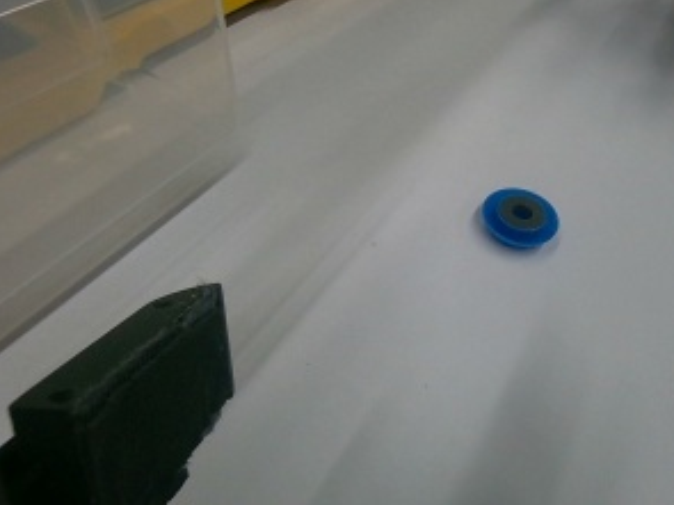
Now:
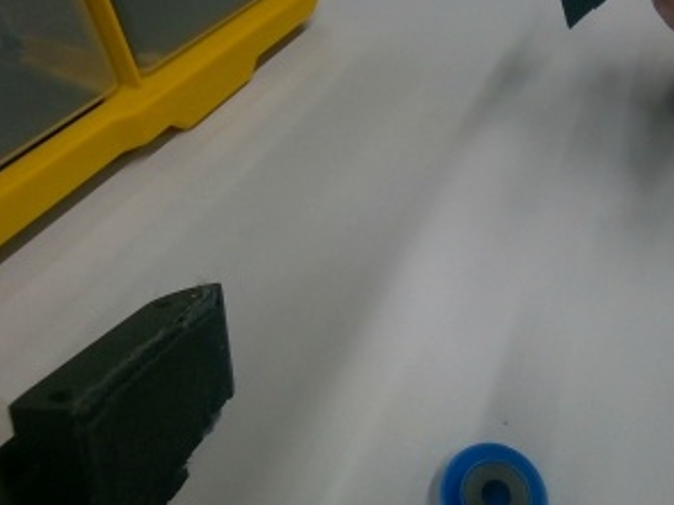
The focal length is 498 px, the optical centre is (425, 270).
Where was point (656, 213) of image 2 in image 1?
[672, 93]
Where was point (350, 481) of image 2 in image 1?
[413, 206]
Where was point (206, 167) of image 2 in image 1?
[314, 20]
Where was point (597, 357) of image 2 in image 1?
[605, 169]
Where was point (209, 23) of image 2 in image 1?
out of view
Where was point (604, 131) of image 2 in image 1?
[638, 35]
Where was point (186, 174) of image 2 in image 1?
[298, 22]
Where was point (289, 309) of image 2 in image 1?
[374, 110]
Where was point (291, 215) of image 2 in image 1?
[378, 56]
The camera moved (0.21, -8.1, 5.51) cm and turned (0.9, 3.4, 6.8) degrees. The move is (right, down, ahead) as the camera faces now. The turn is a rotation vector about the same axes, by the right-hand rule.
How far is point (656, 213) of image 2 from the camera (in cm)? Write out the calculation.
Match in image 1: (672, 93)
Lens distortion: small
With the camera's turn undone = (672, 93) rotated by (-0.9, -3.4, -6.8) degrees = (614, 81)
Parallax in y = 81 - 213 = -132 px
Pixels from centre = 81 - 270 = -189 px
Depth = (focal length * move down - pixels from centre * move ahead) / parallax = (498 * (-8.1) - (-189) * 5.51) / (-132) = (-4033.8 - (-1041.39)) / (-132) = -2992.41 / (-132) = 22.7 cm
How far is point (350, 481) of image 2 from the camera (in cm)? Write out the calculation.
Match in image 1: (413, 206)
Lens distortion: small
With the camera's turn undone = (413, 206) rotated by (-0.9, -3.4, -6.8) degrees = (376, 217)
Parallax in y = 217 - 481 = -264 px
Pixels from centre = 217 - 270 = -53 px
Depth = (focal length * move down - pixels from centre * move ahead) / parallax = (498 * (-8.1) - (-53) * 5.51) / (-264) = (-4033.8 - (-292.03)) / (-264) = -3741.77 / (-264) = 14.2 cm
